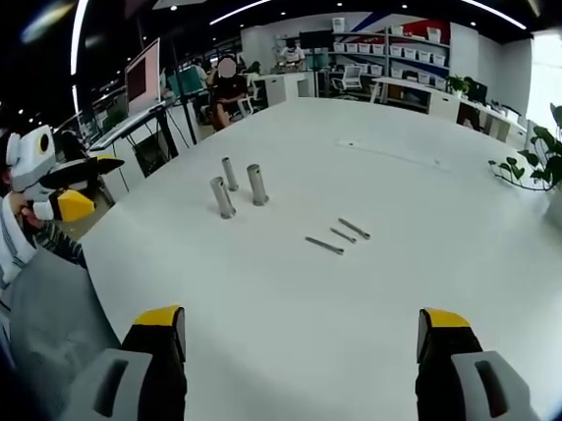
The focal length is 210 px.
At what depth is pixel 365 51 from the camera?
3447 mm

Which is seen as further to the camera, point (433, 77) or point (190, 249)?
point (433, 77)

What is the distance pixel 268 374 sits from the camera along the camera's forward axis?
0.145 m

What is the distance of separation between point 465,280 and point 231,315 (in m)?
0.285

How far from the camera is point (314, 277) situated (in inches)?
8.72

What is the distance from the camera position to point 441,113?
5.867ft

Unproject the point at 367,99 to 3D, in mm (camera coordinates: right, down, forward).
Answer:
(1834, -2425, 3752)

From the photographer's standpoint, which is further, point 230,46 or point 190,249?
point 230,46

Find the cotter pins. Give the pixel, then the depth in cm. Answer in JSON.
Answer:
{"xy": [342, 235], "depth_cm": 26.4}

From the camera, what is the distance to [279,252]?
0.840ft

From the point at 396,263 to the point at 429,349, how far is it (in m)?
0.177

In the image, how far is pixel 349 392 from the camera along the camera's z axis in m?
0.121

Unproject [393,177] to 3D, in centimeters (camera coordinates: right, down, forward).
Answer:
(21.3, -6.6, 35.1)

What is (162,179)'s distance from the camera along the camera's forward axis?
0.484 m

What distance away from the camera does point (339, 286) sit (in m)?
0.208

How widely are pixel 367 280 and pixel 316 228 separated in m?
0.101

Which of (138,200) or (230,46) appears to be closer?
(138,200)

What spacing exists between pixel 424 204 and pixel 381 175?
105mm
